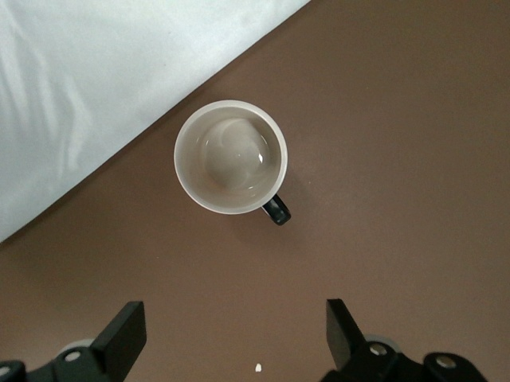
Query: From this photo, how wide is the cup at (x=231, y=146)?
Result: ~3.7 inches.
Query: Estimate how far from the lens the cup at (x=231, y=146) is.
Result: ~13.3 inches.
